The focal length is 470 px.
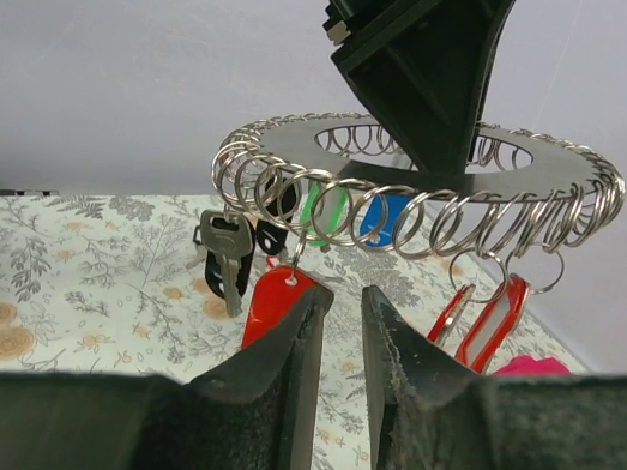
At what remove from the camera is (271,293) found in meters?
0.152

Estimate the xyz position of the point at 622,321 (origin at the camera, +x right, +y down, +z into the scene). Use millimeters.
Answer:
(434, 122, 624)

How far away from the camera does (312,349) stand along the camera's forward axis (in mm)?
103

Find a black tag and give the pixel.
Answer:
[213,277]

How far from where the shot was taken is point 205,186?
0.824 m

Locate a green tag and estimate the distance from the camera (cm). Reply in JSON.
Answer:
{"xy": [324, 210], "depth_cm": 13.6}

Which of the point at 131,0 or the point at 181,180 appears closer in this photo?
the point at 131,0

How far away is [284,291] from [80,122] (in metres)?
0.635

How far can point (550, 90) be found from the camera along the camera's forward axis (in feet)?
2.291

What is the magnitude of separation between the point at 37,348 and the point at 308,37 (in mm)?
566

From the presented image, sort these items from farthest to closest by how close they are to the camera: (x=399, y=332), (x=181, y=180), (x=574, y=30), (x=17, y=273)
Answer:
(x=181, y=180) > (x=574, y=30) > (x=17, y=273) > (x=399, y=332)

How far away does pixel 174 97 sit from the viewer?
2.326 feet

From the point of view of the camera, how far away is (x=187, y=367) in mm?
475

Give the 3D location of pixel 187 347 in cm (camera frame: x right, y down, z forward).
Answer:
(-13.0, 11.6, 49.5)

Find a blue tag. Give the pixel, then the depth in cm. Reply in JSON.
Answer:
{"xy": [379, 217], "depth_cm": 13.3}

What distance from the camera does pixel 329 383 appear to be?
19.85 inches

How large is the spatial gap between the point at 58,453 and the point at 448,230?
108mm

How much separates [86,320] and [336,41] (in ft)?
1.356

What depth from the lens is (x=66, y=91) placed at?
64.3cm

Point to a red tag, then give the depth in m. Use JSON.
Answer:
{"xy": [272, 303], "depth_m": 0.153}
